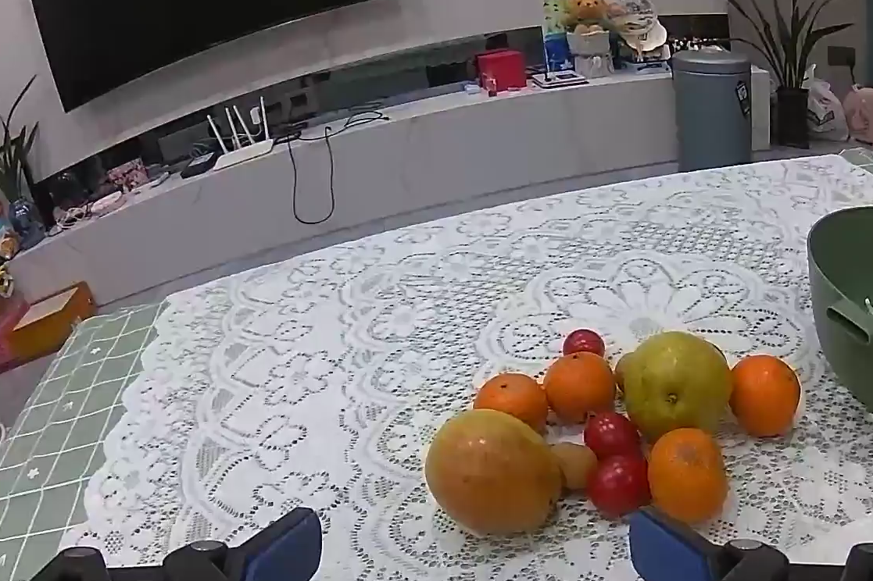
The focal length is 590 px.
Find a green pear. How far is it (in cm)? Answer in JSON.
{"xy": [677, 379], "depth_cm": 28.9}
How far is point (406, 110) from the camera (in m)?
1.684
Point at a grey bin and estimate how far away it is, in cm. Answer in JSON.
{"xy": [712, 79], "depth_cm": 144.5}
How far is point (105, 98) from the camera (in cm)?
157.4
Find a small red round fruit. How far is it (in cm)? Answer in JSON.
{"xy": [608, 432], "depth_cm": 31.3}
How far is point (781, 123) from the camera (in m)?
1.813
